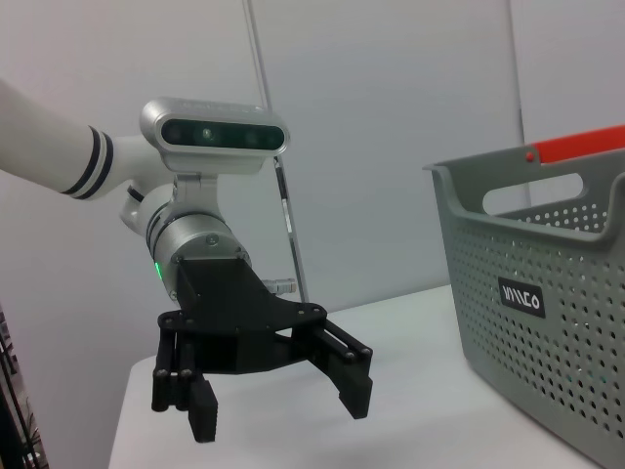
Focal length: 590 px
closest to lens, the bin at [546, 293] or the point at [0, 257]:
The bin at [546, 293]
the point at [318, 289] range from camera:
840 mm
depth of the point at [400, 47]:
800 mm
